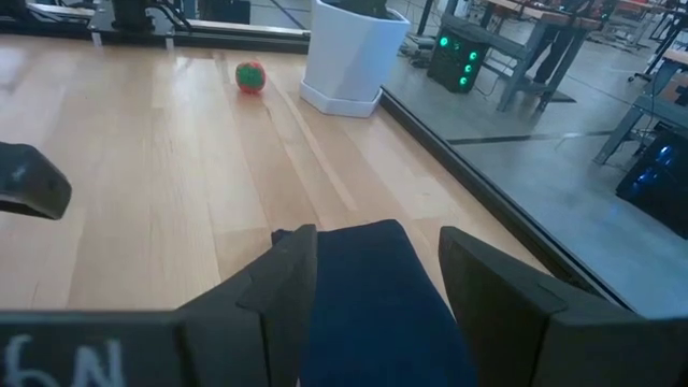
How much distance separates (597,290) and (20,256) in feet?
1.473

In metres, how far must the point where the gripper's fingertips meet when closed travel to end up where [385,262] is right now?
0.175

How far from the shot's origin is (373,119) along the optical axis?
0.533 meters

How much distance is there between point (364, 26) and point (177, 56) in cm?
34.6

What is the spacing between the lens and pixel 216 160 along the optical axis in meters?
0.375

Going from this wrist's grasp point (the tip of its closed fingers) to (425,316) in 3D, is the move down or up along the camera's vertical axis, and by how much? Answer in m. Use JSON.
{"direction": "down", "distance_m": 0.070}

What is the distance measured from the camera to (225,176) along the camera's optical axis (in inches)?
13.98

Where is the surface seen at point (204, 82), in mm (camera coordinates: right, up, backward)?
(-209, 167, -529)

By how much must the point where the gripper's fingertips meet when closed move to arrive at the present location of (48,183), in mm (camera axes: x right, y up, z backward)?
(-137, 22, -40)

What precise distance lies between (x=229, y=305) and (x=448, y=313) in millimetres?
226

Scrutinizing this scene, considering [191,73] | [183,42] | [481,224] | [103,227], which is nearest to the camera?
[103,227]

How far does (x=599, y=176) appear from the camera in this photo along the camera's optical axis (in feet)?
7.762

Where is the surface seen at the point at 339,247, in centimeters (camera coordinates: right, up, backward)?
(-0.3, -4.4, -28.1)

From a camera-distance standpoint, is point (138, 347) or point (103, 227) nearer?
point (138, 347)

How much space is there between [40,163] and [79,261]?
0.133 metres

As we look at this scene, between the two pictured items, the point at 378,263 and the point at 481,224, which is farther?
the point at 481,224

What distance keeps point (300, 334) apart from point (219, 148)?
34.2 centimetres

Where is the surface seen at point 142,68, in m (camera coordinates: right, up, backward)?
(-0.305, 0.189, -0.529)

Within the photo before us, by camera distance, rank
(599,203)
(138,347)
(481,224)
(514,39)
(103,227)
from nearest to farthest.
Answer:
(138,347) → (103,227) → (481,224) → (599,203) → (514,39)

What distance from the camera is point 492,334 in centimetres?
7.4

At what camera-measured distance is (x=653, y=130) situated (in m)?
2.320

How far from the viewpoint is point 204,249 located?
276 mm

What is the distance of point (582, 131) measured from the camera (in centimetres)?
303.5

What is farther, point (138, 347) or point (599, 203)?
point (599, 203)

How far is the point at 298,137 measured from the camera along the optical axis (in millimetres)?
450

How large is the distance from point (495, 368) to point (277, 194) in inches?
11.56

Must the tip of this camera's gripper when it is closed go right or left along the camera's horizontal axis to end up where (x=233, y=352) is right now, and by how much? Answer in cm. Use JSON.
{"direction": "left", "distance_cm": 2.8}
